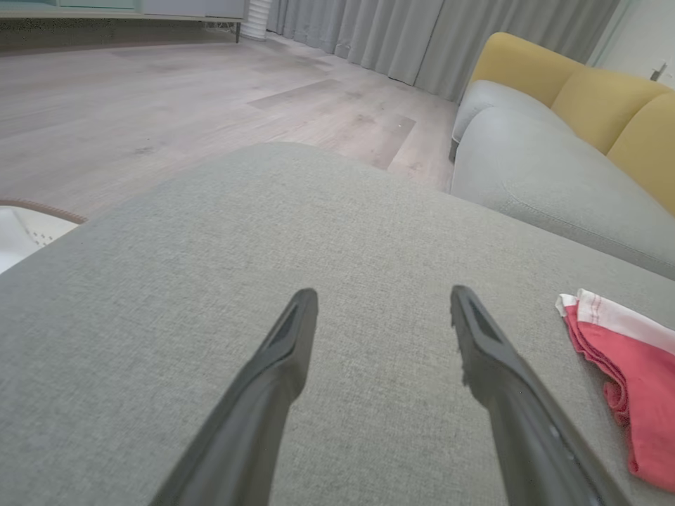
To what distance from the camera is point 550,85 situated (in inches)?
91.97

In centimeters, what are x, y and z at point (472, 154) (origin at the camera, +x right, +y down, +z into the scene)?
(41.9, -30.9, 103.9)

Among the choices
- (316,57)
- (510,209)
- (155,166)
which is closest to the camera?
(510,209)

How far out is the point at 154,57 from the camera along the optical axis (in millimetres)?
1896

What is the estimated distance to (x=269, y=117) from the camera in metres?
1.607

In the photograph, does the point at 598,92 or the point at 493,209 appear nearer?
the point at 493,209

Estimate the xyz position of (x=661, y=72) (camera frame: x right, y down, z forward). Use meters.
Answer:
(1.812, -1.034, 1.692)

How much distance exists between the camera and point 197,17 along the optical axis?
223.0cm

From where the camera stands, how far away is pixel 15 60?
1431mm

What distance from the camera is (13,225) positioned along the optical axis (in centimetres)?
56.2

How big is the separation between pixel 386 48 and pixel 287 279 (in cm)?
379.2

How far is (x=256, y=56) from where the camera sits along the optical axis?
8.385ft

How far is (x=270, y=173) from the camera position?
382mm

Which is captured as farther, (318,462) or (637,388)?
(637,388)

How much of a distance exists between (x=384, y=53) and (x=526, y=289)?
12.284ft

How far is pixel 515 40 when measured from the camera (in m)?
2.396

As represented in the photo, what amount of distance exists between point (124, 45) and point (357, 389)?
2383 mm

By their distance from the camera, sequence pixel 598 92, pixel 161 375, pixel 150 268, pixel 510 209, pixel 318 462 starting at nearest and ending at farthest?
pixel 318 462, pixel 161 375, pixel 150 268, pixel 510 209, pixel 598 92

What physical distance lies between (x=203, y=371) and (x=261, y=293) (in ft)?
0.203

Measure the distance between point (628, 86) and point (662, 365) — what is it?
6.131 feet

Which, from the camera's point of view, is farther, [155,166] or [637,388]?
[155,166]

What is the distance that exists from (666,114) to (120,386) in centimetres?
168.2

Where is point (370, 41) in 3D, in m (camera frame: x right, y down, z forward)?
(0.333, -2.080, 3.423)
